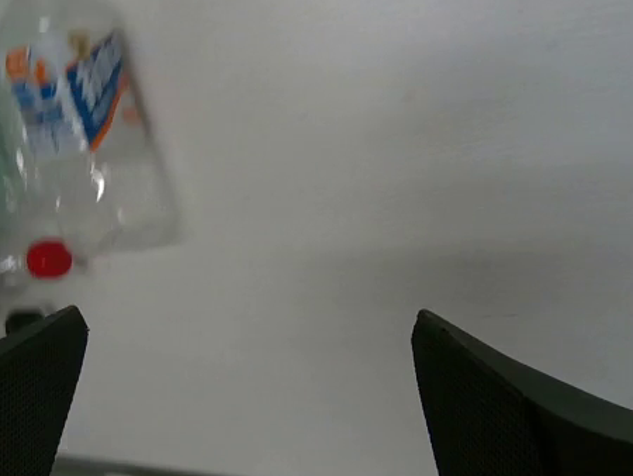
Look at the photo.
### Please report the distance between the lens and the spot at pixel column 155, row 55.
About 360 mm from the camera.

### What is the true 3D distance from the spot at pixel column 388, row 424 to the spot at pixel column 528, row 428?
About 343 mm.

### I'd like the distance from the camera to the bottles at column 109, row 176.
391 mm.

